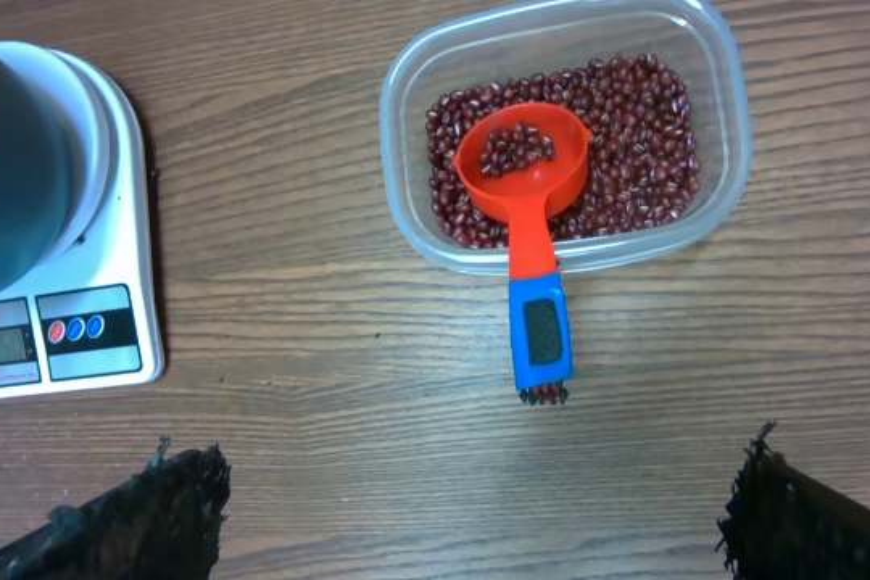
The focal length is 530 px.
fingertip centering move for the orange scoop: right by 0.016 m, up by 0.009 m
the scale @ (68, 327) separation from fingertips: 0.349 m
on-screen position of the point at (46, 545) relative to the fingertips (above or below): below
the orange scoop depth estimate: 0.234 m
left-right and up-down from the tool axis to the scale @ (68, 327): left by 0.264 m, down by 0.087 m
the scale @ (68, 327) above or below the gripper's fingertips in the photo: above
